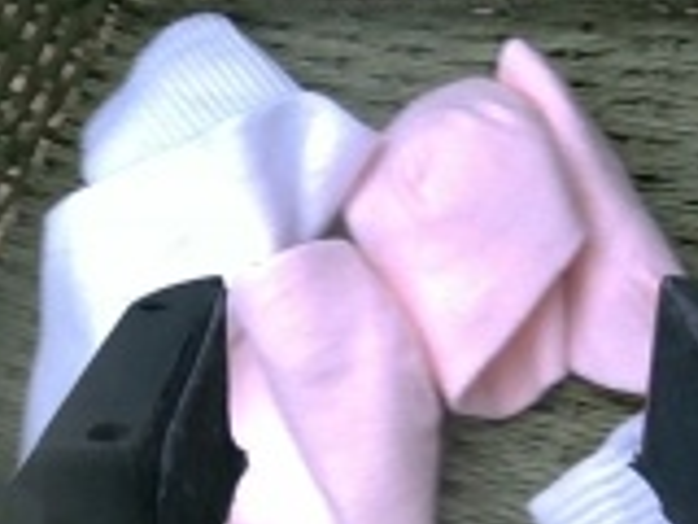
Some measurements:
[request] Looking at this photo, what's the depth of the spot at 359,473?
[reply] 211 mm
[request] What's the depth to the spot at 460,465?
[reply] 229 mm
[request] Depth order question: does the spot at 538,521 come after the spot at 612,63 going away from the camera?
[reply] no
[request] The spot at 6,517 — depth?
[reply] 69 mm
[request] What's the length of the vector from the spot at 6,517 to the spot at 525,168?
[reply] 167 mm
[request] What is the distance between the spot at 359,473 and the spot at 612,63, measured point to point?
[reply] 134 mm
